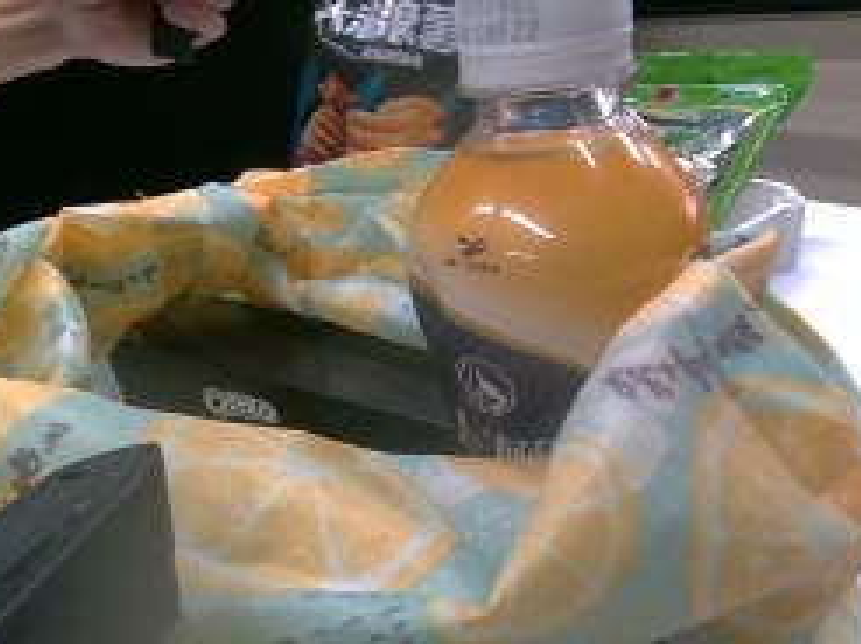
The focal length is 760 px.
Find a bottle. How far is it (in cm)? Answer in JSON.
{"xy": [551, 264], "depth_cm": 13.0}
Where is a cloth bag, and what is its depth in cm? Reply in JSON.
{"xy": [306, 561], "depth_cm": 11.6}
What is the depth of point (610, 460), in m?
0.104
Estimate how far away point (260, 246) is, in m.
0.283
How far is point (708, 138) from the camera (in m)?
0.437
